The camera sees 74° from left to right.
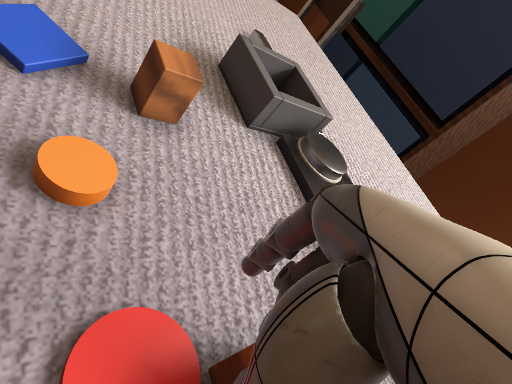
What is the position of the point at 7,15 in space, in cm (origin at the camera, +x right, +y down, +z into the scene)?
(-24.6, -17.4, 33.5)

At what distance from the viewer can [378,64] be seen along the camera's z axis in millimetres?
1881

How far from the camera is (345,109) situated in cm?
91.4

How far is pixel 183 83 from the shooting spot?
36.7 cm

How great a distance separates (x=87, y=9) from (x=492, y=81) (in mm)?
1658

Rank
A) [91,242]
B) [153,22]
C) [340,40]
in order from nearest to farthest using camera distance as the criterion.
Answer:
[91,242]
[153,22]
[340,40]

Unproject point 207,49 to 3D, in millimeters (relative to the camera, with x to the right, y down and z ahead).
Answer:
(-86, -254, 603)

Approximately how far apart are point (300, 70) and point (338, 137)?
0.186 metres

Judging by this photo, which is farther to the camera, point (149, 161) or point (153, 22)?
point (153, 22)

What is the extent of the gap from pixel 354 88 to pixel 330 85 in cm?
113.1

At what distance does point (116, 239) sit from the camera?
27.7 centimetres

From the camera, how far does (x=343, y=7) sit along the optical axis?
178.8 centimetres

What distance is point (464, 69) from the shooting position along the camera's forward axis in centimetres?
157.6

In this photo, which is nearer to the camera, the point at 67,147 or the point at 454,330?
the point at 454,330

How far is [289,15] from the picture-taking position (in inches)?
46.66

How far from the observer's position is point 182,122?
0.428 m

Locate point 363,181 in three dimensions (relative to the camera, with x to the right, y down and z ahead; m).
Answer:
(0.217, -0.021, 0.684)

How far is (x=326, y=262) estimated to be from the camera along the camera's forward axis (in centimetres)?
15.8

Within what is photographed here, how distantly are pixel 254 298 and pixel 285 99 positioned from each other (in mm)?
297

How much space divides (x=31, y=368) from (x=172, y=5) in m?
0.618

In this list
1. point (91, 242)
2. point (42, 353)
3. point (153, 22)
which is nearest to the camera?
point (42, 353)

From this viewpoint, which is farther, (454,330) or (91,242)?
(91,242)

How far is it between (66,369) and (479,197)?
3.054 metres
